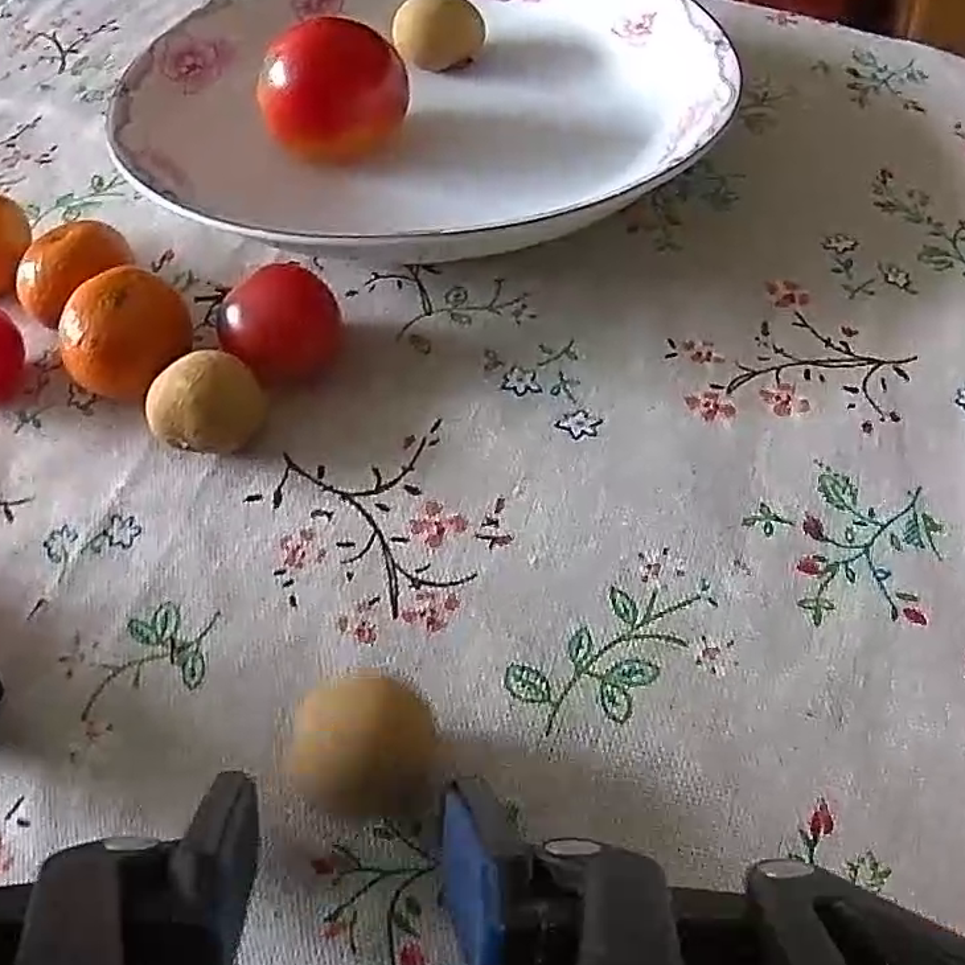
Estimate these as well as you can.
(1) To place the floral cloth at (788, 508) at the red tomato at (333, 90), which direction across the image would it travel, left or right?
Solution: Left.
(2) Moving the white floral plate at (604, 78) horizontally to reach the small tan fruit at (208, 401): right or left?
Solution: Left.
(3) The white floral plate at (604, 78) doesn't move. Which direction in the frame, up or down, does the small tan fruit at (208, 401) have to travel to reach it?
Solution: Up.
(4) which way does the red tomato at (333, 90) move in the image to get to the small tan fruit at (208, 401), up or down?
Solution: Down.
(5) Vertical direction only, in the image: which way is the white floral plate at (604, 78) from the floral cloth at (788, 508), up or down?
Solution: Up.
